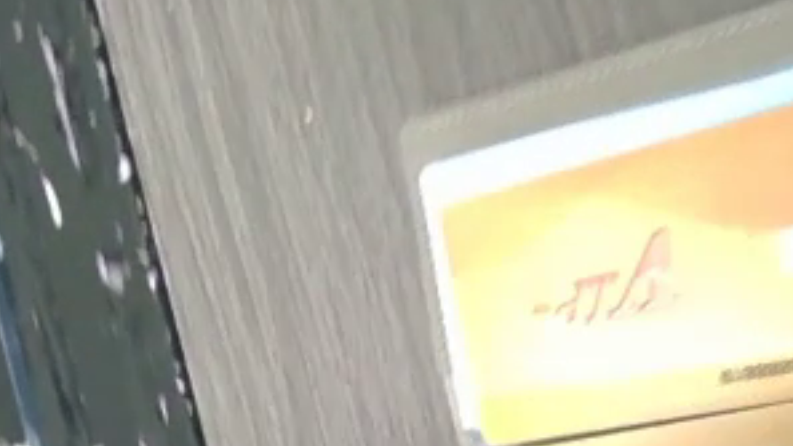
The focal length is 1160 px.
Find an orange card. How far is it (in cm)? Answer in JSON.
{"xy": [660, 295], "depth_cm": 22.7}
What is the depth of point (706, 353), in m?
0.224
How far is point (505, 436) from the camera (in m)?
0.249
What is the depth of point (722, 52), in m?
0.221
